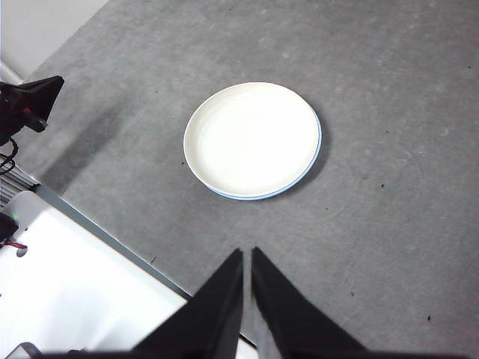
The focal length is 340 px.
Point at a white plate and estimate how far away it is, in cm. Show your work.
Pixel: (251, 141)
Endpoints: (206, 185), (297, 95)
Size in pixels = √((297 - 206)² + (185 - 95)²) = 128 px
Physical size ≈ 19.6 cm
Depth = focal length × physical size / size in pixels = 340 × 19.6 / 128 = 52.1 cm
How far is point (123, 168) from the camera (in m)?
0.559
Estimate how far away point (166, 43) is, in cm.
68.2
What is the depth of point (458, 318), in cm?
35.8
